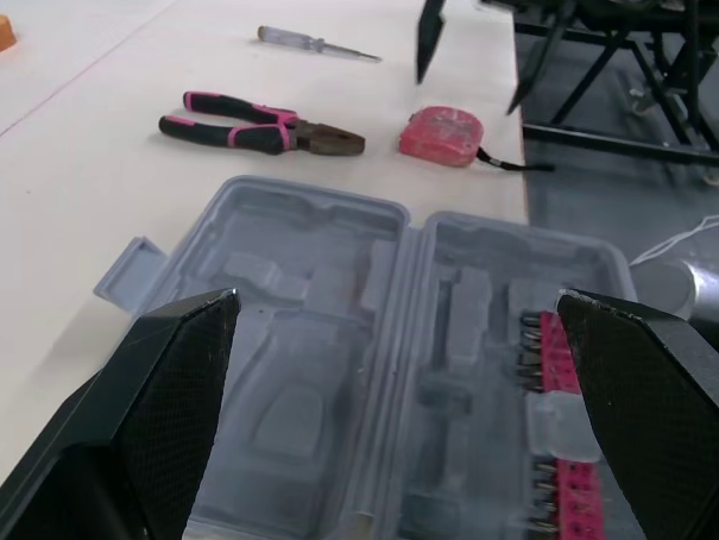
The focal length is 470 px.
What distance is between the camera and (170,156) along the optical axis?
0.339 m

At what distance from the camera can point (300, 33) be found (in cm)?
47.3

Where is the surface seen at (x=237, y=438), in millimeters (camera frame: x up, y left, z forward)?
(-71, 52, 198)

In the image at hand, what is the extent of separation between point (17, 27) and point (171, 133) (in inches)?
10.57

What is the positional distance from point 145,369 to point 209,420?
2.3cm

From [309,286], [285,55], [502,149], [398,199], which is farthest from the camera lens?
[285,55]

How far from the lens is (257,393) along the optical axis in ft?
0.695

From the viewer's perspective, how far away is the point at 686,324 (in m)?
0.075

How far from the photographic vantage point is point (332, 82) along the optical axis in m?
0.433

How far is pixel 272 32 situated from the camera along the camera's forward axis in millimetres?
472

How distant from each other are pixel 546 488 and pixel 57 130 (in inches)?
15.64

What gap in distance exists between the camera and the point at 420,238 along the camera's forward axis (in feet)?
0.902

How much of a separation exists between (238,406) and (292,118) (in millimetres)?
235

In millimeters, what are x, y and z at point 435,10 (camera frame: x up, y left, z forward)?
(188, -55, 337)

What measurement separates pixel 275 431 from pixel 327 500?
0.036 m

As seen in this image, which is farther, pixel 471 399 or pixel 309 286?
pixel 309 286

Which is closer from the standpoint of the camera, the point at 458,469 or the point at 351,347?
the point at 458,469

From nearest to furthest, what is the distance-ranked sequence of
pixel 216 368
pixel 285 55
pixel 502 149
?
pixel 216 368 < pixel 502 149 < pixel 285 55

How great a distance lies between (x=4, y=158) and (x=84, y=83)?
112 millimetres

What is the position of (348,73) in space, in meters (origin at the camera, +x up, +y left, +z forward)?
(0.187, 0.011, 0.446)

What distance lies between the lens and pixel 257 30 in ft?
1.627

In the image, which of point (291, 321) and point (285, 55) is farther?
point (285, 55)

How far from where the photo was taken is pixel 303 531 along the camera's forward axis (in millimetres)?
175
